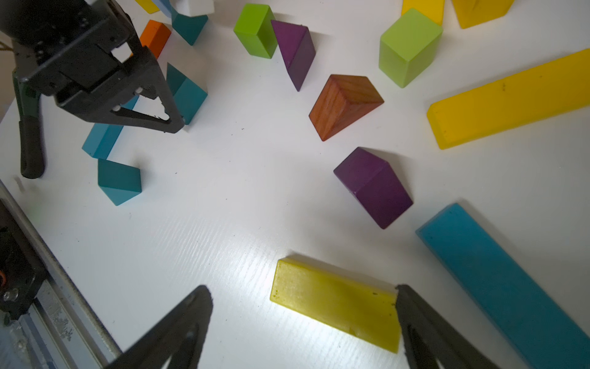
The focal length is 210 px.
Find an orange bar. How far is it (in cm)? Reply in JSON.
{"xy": [156, 33], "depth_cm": 26.6}
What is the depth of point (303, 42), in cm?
17.9
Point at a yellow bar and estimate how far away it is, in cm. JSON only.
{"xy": [462, 112], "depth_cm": 13.9}
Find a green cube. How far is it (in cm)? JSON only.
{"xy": [410, 40], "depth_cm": 14.6}
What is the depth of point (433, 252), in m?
0.139
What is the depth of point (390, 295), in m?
0.135
